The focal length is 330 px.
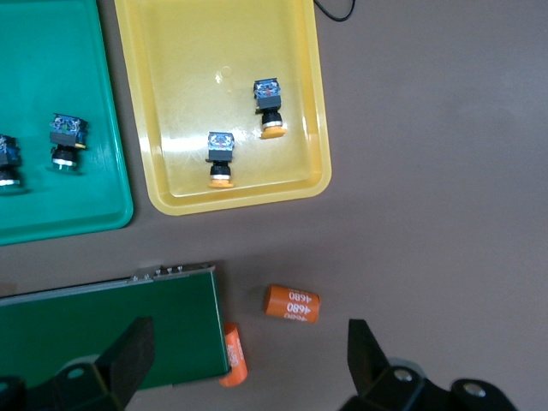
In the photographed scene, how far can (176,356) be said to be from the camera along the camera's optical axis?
0.45 m

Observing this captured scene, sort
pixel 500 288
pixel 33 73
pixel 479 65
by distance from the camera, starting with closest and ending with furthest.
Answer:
pixel 33 73 < pixel 479 65 < pixel 500 288

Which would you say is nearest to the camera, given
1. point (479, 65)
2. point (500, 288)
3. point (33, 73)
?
point (33, 73)

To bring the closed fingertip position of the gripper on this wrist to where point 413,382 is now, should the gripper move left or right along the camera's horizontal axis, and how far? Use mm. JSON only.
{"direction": "right", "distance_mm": 53}

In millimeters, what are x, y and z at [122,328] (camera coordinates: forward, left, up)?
(435, 204, -161)

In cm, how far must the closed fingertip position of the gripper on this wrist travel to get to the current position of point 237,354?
37.5

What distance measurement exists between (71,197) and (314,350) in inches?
17.54

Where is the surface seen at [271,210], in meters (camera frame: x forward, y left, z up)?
(0.514, 0.007, -0.005)

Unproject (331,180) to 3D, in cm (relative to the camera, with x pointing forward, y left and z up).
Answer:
(52.0, -8.7, 4.2)

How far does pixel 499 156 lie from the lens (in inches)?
21.66

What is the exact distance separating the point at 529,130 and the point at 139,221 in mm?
650

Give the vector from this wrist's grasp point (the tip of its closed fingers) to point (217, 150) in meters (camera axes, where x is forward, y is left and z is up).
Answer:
(0.302, 0.072, 0.139)

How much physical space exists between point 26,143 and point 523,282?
0.83 meters

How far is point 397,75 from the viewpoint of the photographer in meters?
0.51

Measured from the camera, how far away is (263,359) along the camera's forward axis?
1.772ft

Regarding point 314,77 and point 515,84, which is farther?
point 515,84

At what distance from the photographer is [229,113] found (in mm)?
489

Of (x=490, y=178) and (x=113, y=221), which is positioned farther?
(x=490, y=178)

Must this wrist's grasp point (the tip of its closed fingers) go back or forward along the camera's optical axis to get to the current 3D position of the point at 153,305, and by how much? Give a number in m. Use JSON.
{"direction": "forward", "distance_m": 0.274}

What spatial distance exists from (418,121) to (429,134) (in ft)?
0.09

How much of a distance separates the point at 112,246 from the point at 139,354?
40.3 centimetres

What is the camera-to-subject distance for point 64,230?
0.46 m

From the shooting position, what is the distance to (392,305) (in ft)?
1.82

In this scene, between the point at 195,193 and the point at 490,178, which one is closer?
the point at 195,193

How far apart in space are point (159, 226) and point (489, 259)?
55.2 cm

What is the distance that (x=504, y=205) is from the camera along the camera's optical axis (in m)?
0.56

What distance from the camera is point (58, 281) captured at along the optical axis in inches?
19.17
